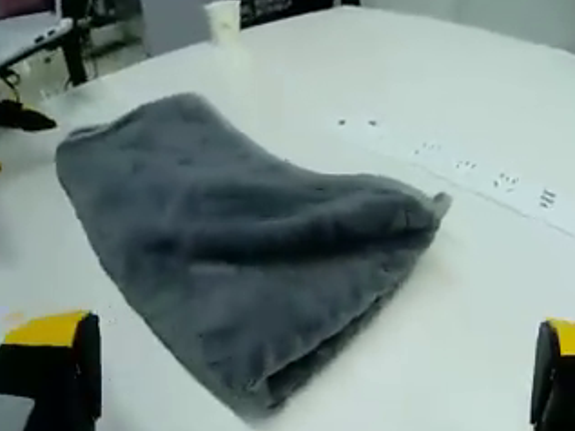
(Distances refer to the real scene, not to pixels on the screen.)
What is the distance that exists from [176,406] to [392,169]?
26.6cm

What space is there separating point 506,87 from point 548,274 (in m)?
0.361

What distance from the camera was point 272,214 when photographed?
240 mm

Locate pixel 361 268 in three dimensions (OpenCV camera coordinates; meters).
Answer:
(0.042, 0.031, 0.215)

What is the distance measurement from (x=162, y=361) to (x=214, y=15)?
65.8 cm

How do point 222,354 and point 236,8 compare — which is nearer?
point 222,354

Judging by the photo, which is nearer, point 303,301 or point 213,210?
point 303,301

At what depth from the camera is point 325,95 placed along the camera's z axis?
0.481 metres

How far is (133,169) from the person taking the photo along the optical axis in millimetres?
303

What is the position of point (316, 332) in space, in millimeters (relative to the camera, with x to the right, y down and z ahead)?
(14, 60, 187)

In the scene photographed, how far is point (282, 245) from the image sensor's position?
22.4 cm

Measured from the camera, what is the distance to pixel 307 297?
20.2 centimetres

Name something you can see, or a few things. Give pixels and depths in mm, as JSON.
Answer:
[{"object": "flat white strip", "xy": [467, 178], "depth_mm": 320}, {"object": "towel", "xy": [240, 232], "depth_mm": 228}]

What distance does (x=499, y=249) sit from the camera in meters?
0.252

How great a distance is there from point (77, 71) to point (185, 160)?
502 millimetres

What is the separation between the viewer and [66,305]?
0.241m

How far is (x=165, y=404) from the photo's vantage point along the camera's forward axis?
188 millimetres

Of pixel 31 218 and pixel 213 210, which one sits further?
pixel 31 218
